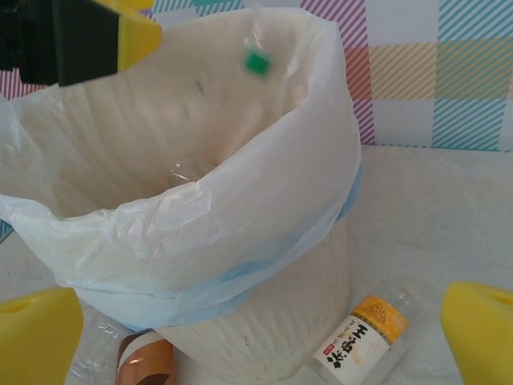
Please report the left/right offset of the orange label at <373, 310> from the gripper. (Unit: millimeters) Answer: Right by 111 mm.
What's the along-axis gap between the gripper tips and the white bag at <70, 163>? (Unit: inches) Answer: Around 8.9 in.
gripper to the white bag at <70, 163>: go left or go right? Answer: Left.
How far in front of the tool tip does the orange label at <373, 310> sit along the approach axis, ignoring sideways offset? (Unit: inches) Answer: Around 7.1 in.
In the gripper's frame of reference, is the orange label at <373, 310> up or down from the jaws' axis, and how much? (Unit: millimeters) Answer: Down by 201 mm.
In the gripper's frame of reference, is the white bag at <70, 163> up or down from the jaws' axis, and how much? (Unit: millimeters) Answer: Down by 70 mm.
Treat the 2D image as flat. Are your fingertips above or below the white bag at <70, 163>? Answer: Below.
